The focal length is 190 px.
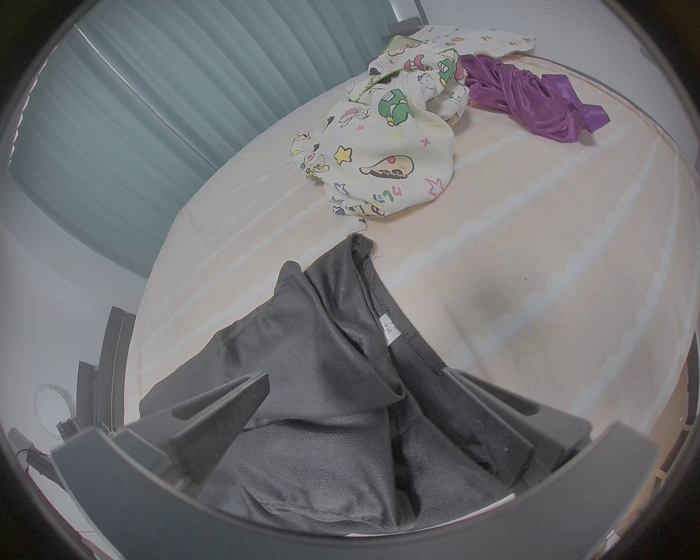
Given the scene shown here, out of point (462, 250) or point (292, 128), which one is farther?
point (292, 128)

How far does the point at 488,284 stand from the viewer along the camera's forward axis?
0.118 meters

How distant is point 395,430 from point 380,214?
163mm

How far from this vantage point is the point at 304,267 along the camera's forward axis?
199 millimetres

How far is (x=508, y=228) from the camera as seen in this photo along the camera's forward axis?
0.412 ft

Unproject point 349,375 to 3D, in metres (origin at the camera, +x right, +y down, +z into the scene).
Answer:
(0.000, 0.059, 0.111)

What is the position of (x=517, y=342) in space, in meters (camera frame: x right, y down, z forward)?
(0.110, 0.040, 0.094)

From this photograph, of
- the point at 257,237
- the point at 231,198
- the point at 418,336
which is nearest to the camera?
the point at 418,336

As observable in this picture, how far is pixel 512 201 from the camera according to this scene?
13.2 centimetres

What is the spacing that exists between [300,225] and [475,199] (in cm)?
20.1

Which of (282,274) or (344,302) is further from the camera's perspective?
(282,274)

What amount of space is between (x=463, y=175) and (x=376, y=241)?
121 mm

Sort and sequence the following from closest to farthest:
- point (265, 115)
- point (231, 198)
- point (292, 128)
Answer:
1. point (231, 198)
2. point (292, 128)
3. point (265, 115)

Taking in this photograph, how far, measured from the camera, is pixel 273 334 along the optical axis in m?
0.162

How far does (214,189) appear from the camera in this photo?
62.8cm

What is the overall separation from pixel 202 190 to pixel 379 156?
1.128 m

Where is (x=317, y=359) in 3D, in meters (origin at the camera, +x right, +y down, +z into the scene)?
(-0.023, 0.057, 0.130)

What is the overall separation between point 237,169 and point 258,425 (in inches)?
31.48

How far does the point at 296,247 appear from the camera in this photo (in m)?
0.220

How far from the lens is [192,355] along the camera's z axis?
229mm

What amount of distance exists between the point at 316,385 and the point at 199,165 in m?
1.719

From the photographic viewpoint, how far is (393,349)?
0.126m

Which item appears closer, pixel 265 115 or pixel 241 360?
pixel 241 360
